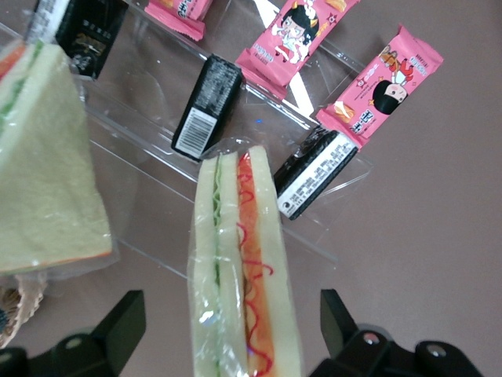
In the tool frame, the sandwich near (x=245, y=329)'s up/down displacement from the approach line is 14 millimetres down.
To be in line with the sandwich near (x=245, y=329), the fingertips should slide 5 millimetres right.
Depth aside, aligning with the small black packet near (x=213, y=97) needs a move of 19 millimetres left and 109 millimetres up.
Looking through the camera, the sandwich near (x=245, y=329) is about 146 millimetres away.
